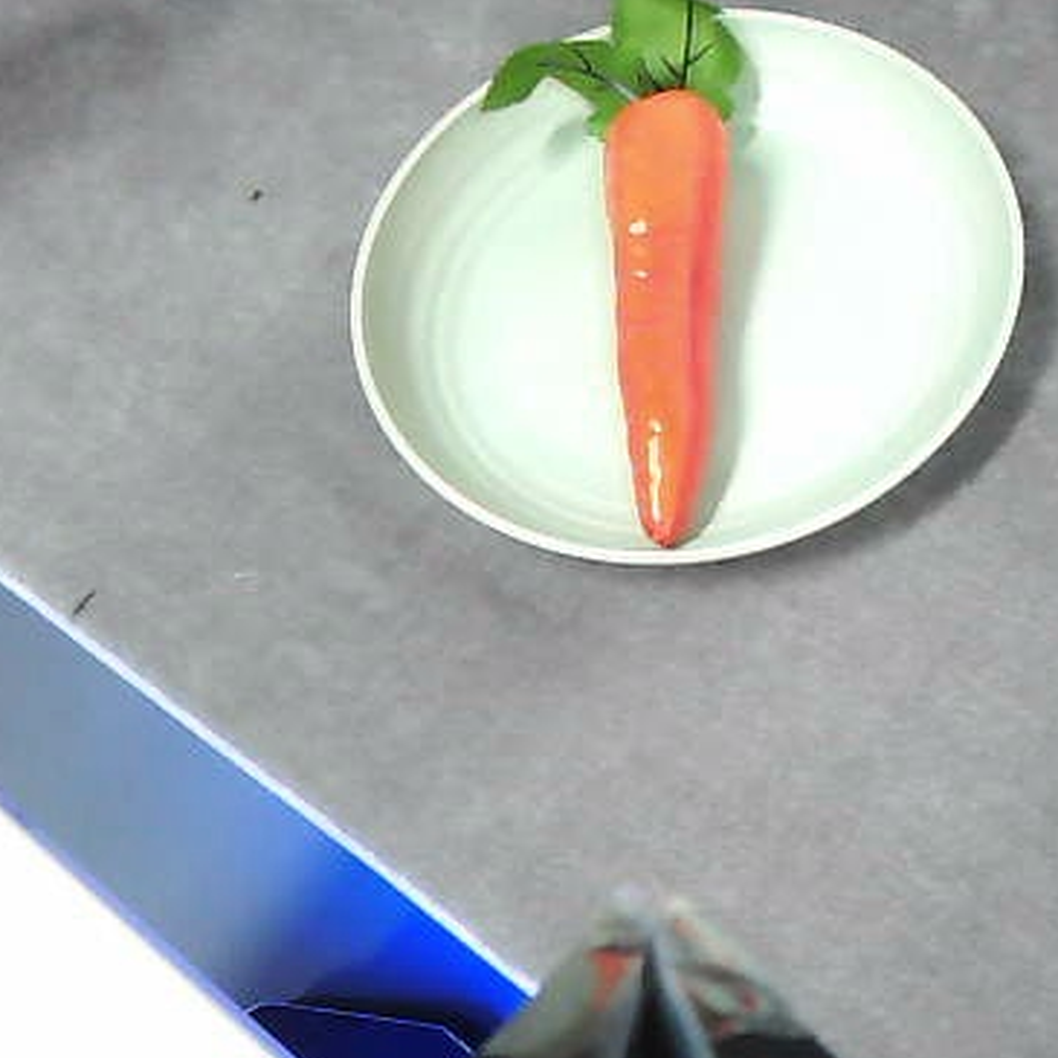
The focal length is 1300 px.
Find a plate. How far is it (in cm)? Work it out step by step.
Position in the image: (871, 297)
Opposite edges: (369, 396), (1012, 200)
Apparent span = sqrt((1012 - 369)^2 + (396 - 200)^2) = 672 px
Actual span: about 19.5 cm
Distance = focal length * actual span / apparent span = 1300 * 19.5 / 672 = 37.7 cm
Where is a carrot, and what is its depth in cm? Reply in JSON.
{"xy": [650, 79], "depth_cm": 40.8}
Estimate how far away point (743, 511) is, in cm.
37.6
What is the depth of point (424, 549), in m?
0.39
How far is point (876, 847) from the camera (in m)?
0.34
